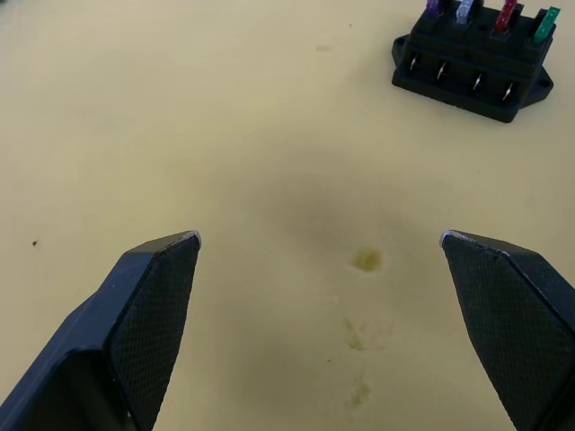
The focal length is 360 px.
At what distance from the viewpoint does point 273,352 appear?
12.4 centimetres

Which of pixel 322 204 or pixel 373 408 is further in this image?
pixel 322 204

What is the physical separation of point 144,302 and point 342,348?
83 millimetres

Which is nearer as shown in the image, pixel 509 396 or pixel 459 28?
pixel 509 396

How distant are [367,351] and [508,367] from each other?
0.193 feet

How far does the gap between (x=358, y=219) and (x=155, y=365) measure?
0.100 m

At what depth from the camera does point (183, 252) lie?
89mm

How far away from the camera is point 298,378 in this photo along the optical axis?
121mm

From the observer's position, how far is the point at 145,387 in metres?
0.066

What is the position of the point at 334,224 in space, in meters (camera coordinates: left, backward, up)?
(-0.019, -0.147, -0.004)

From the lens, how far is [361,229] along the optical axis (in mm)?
145

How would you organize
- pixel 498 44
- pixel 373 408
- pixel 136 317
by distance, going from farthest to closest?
pixel 498 44
pixel 373 408
pixel 136 317

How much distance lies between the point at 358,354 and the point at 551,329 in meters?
0.074

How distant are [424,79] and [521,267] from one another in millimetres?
129

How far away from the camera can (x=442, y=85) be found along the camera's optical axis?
16.9 cm

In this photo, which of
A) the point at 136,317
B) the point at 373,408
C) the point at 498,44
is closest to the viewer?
the point at 136,317

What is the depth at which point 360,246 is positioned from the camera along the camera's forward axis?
142mm

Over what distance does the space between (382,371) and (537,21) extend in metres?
0.162

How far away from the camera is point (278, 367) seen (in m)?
0.122

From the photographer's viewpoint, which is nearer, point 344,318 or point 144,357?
point 144,357

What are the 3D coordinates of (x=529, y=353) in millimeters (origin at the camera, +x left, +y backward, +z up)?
(-46, -66, -26)

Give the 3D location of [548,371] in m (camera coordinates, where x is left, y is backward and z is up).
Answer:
(-0.046, -0.061, -0.027)

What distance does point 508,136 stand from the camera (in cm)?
16.7
